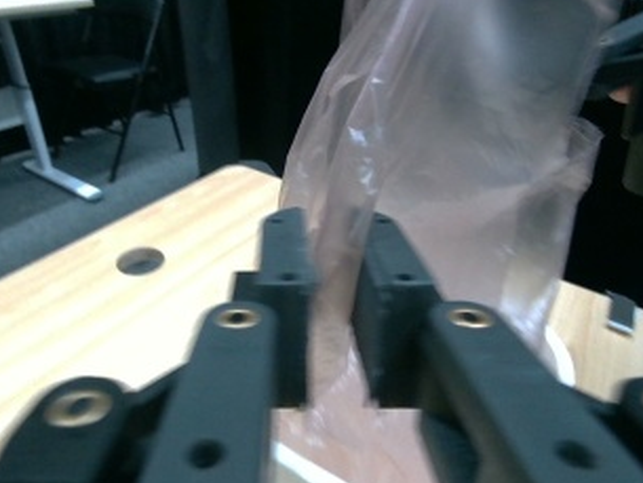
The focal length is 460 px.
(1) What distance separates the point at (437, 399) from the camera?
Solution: 2.8 in
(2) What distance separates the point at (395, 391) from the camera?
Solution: 3.3 in
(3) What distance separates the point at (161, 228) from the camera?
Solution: 20.8 in
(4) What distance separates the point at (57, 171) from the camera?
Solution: 73.6 in
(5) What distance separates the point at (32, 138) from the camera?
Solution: 72.2 in
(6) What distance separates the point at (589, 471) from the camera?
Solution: 1.9 in
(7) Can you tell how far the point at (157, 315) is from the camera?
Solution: 16.2 in
